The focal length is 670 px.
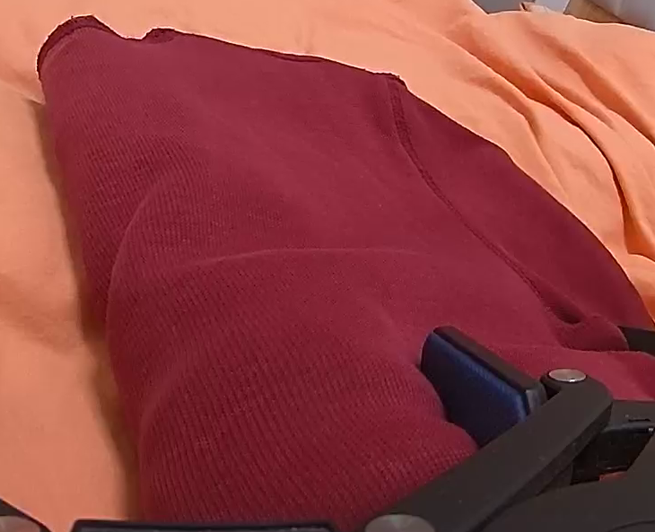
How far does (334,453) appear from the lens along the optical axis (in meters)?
0.11

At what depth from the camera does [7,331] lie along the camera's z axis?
16.6 centimetres

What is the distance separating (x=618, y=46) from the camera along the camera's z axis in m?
0.63

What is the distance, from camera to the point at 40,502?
134 mm

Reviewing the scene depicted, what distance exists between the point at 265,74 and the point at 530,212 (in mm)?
120

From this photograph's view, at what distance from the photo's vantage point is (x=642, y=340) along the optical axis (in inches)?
8.69

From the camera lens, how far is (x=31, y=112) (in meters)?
0.24

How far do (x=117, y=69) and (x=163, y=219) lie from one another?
0.278 feet

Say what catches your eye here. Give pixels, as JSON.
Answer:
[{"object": "folded dark red garment", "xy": [287, 243]}]

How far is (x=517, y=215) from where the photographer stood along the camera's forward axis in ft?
0.85

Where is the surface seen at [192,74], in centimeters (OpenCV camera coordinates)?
(-4.7, -6.8, 22.7)

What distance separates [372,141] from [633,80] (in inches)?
18.06

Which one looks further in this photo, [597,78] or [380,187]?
[597,78]

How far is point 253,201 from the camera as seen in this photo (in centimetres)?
17.7

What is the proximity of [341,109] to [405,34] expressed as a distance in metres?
0.33

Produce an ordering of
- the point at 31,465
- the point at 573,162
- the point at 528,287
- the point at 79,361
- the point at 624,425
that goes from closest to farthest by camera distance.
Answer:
the point at 624,425 < the point at 31,465 < the point at 79,361 < the point at 528,287 < the point at 573,162

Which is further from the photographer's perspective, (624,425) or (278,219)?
(278,219)

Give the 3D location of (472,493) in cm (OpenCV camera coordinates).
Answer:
(1.7, 2.7, 7.4)
